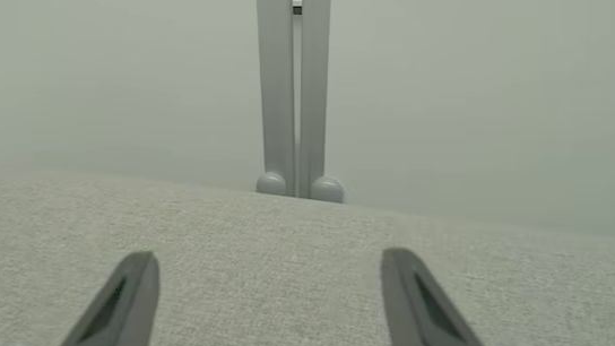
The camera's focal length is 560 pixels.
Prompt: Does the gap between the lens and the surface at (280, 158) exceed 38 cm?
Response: yes

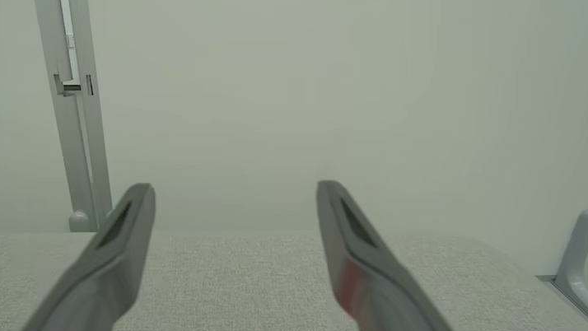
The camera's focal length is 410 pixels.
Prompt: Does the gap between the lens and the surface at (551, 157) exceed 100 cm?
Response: no

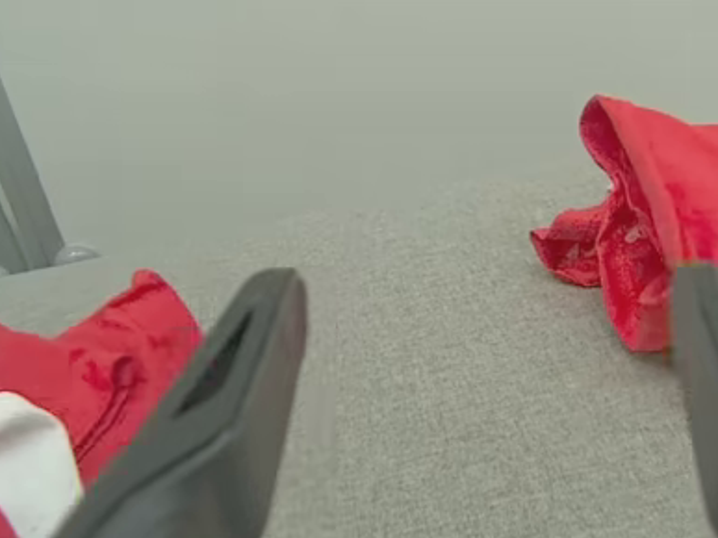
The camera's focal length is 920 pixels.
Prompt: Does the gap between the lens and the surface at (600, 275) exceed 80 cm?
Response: no

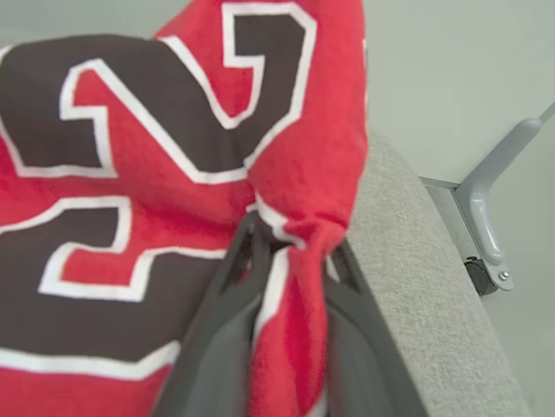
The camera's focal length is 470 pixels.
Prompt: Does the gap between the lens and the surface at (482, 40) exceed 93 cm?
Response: no

